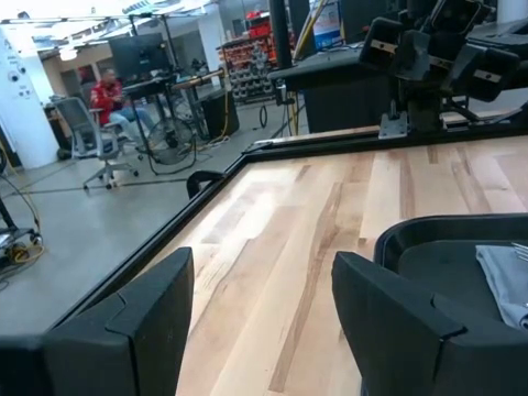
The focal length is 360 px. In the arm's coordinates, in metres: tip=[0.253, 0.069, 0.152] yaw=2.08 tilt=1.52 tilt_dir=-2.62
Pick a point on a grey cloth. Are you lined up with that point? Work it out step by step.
Grey cloth: pixel (517, 287)
Spot straight below the gripper: below the image
Error right in the image ≈ 0.190 m
Error up in the image ≈ 0.148 m
Image right, in the arm's axes = (cos(yaw), sin(yaw)) = (cos(2.08), sin(2.08)) = (-0.487, 0.873)
Image up, in the arm's axes = (-sin(yaw), cos(yaw)) = (-0.873, -0.487)
Move = error right × image right + error up × image up = 0.190 × (-0.487, 0.873) + 0.148 × (-0.873, -0.487) = (-0.222, 0.094) m
New position = tip + move = (0.253, 0.069) + (-0.222, 0.094) = (0.031, 0.163) m
Length of the move = √((-0.222)² + 0.094²) = 0.241 m
Lined up (within 0.02 m)? 0.241 ≥ 0.02, so no
